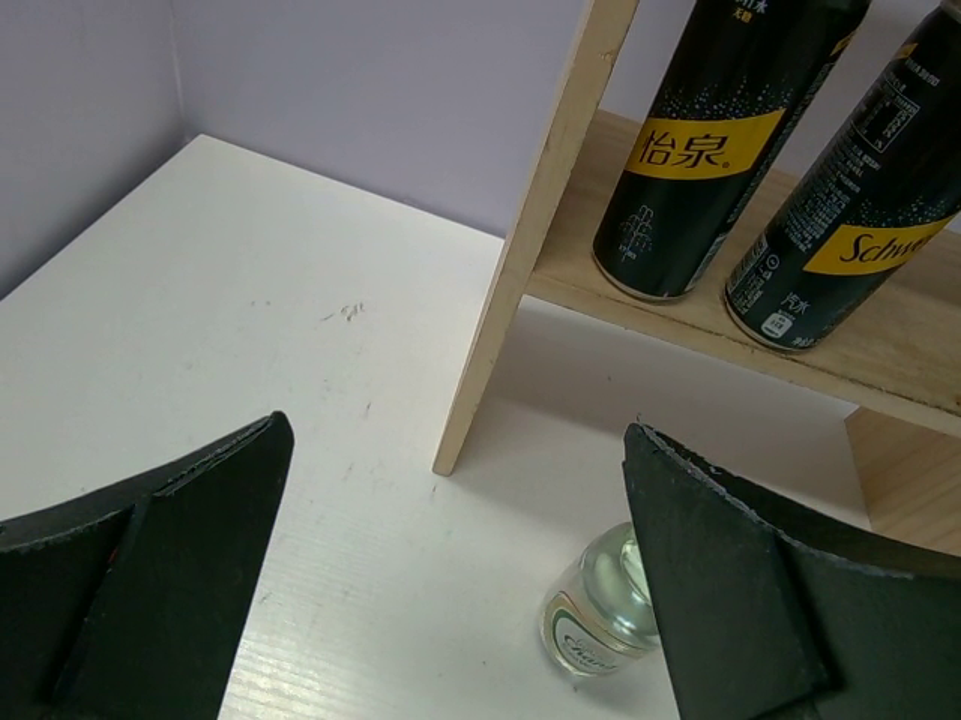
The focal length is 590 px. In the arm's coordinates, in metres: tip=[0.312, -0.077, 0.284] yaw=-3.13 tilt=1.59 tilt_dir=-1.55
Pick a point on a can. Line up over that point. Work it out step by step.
Can: pixel (753, 60)
Going straight down, the gripper lands at: (355, 679)
Offset right in the image ≈ 0.085 m
Offset up in the image ≈ 0.128 m
Image right, in the arm's axes = (cos(yaw), sin(yaw)) = (cos(-3.13), sin(-3.13)) = (-1.000, -0.012)
Image up, in the arm's axes = (-sin(yaw), cos(yaw)) = (0.012, -1.000)
Move = offset right × image right + offset up × image up = 0.085 × (-1.000, -0.012) + 0.128 × (0.012, -1.000) = (-0.083, -0.129) m
Target = tip + move = (0.312, -0.077) + (-0.083, -0.129) = (0.229, -0.206) m
Distance to move = √((-0.083)² + (-0.129)²) = 0.153 m
Lined up before moving (within 0.02 m)? 0.153 ≥ 0.02, so no
